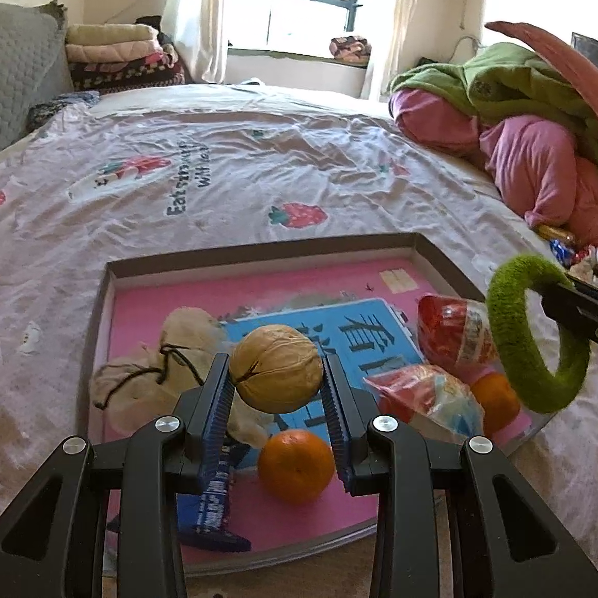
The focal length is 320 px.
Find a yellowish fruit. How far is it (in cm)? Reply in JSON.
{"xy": [274, 363], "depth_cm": 9.9}
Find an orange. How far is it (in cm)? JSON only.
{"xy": [295, 466], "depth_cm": 13.0}
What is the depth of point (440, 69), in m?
0.766
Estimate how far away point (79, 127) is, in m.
0.607
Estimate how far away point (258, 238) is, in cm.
33.2
